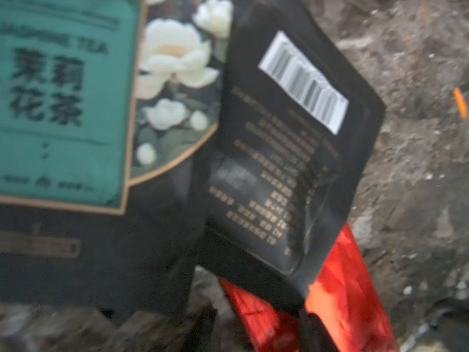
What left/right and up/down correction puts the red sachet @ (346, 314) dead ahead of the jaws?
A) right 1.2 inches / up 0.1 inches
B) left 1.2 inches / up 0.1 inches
A) right 1.2 inches / up 0.1 inches
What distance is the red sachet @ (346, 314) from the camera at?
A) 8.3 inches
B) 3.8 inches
B) 3.8 inches
